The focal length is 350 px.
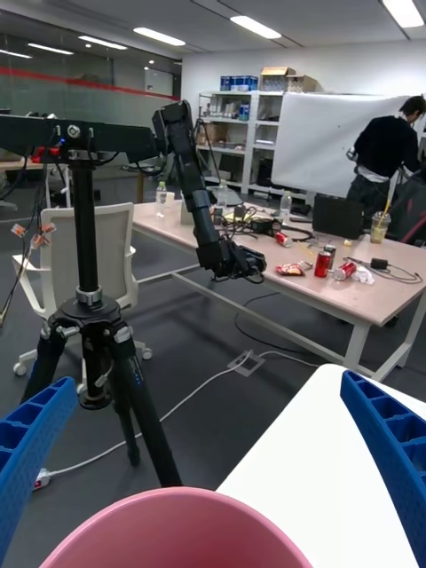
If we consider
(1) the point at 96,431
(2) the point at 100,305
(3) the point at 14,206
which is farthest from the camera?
(3) the point at 14,206

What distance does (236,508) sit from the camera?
0.723ft

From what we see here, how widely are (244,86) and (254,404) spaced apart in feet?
21.54

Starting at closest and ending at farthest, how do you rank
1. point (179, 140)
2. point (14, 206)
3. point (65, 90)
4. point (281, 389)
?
point (179, 140), point (281, 389), point (14, 206), point (65, 90)

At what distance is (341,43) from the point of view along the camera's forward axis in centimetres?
574.6

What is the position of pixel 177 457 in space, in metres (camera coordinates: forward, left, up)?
(1.478, 0.143, -0.733)

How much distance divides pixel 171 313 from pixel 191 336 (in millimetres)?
342

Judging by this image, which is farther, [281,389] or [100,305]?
[281,389]

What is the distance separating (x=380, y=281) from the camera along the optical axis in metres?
1.44

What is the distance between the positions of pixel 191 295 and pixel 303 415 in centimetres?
233.6

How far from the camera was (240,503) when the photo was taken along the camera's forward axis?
223mm

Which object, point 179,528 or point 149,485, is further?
point 149,485

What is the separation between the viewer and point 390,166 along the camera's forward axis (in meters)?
3.49

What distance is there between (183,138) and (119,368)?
40.3 cm

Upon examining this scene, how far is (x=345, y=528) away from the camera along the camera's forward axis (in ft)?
1.41

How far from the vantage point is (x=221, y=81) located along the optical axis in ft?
22.51

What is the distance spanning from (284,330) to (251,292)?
0.95 m

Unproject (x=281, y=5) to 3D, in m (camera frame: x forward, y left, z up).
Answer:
(4.588, -0.935, 3.729)

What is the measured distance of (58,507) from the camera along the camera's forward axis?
1266 millimetres

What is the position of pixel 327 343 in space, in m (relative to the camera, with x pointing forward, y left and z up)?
(2.374, -0.789, -0.391)

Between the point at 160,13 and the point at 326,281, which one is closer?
the point at 326,281

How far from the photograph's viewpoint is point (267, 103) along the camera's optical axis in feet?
21.62

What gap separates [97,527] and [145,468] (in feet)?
4.52
